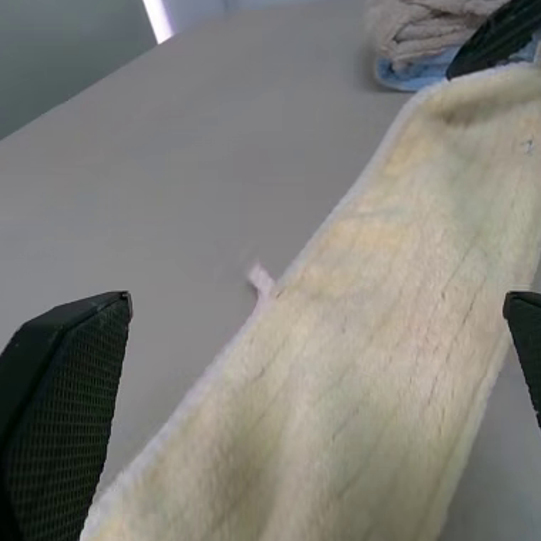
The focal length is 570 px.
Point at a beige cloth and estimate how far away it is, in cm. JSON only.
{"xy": [298, 480], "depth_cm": 18.1}
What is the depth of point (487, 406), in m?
0.20
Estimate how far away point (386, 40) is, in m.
0.39
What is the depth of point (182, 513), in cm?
17.5
